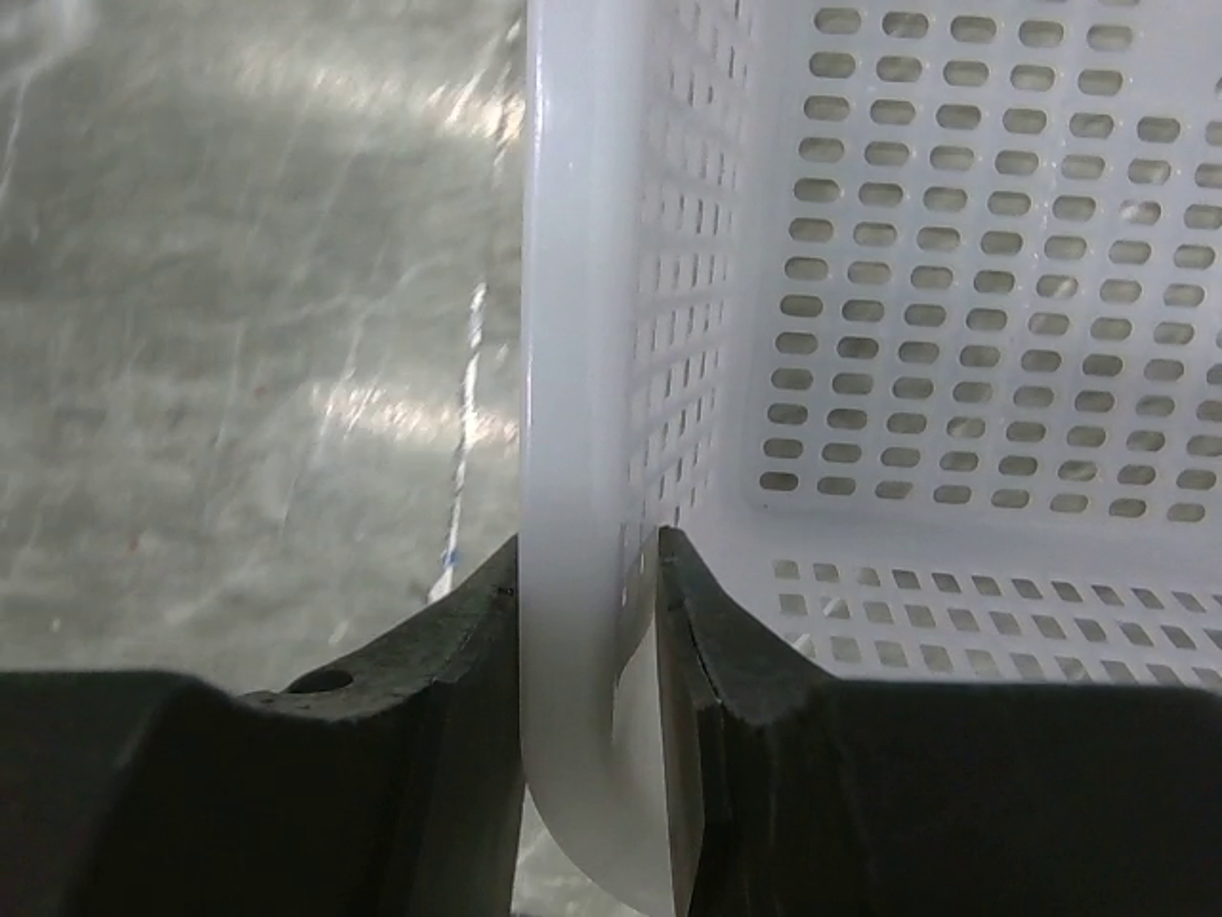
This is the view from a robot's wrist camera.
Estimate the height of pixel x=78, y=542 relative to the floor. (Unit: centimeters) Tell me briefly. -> Its height is 0.0 centimetres.
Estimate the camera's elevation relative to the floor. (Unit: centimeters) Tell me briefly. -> It's 20.4 centimetres up.
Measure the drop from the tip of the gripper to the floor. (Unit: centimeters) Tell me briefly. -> I'd estimate 6.6 centimetres.
